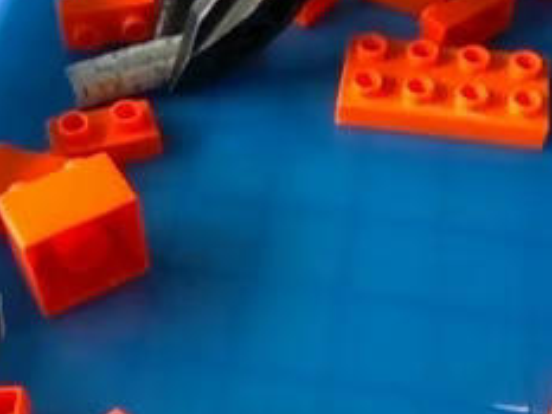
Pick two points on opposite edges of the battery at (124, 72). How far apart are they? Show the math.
Real size ≈ 3.1 cm
Edges: (71, 88), (178, 58)
Size in the image = sqrt((178 - 71)^2 + (88 - 58)^2) = 111 px
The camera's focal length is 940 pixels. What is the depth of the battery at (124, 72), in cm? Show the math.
Distance = focal length * real size / size in the image = 940 * 3.1 / 111 = 26.3 cm
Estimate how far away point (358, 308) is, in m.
0.23
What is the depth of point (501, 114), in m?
0.25
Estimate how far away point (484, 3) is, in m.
0.27
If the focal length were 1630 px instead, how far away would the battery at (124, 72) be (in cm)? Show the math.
Distance = focal length * real size / size in the image = 1630 * 3.1 / 111 = 45.5 cm
